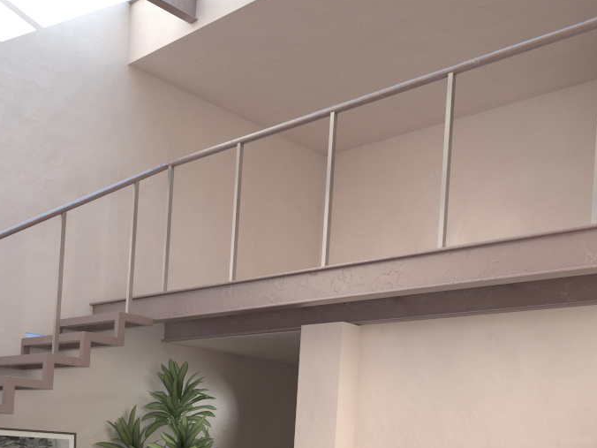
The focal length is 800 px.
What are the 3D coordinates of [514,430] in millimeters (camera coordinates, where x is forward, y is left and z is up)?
(4472, -1251, -1154)

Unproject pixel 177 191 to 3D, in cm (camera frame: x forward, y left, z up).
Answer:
(758, 106, 25)

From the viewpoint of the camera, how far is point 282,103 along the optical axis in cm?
788

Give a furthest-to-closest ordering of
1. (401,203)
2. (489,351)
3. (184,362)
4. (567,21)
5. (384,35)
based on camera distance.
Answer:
1. (401,203)
2. (184,362)
3. (384,35)
4. (567,21)
5. (489,351)

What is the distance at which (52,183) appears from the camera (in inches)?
266

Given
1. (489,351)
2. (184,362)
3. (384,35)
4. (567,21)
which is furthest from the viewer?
(184,362)

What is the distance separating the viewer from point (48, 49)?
22.9 feet

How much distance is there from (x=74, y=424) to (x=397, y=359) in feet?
9.30

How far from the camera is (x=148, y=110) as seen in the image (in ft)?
24.7

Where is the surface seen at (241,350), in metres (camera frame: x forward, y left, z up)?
(7.31, 0.53, -1.11)

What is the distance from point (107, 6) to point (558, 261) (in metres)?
4.91

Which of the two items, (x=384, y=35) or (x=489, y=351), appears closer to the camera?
(x=489, y=351)

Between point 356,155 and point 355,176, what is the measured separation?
0.68 feet

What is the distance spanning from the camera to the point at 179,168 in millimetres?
7647

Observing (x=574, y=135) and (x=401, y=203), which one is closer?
(x=574, y=135)

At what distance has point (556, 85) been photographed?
7.01 meters

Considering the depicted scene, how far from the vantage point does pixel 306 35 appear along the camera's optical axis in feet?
22.0

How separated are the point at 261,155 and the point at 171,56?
1.44 meters

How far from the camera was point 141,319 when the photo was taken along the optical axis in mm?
5999

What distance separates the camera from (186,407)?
264 inches

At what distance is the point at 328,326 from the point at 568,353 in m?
1.74

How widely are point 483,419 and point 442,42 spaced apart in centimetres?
311
